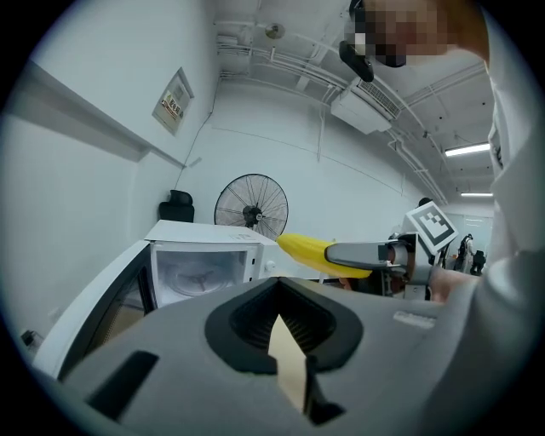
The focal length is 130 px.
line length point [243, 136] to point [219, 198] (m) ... 1.15
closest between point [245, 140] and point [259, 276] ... point [259, 276]
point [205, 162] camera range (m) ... 1.55
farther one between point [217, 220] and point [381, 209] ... point [381, 209]
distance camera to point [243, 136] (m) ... 1.63
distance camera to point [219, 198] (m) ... 1.02
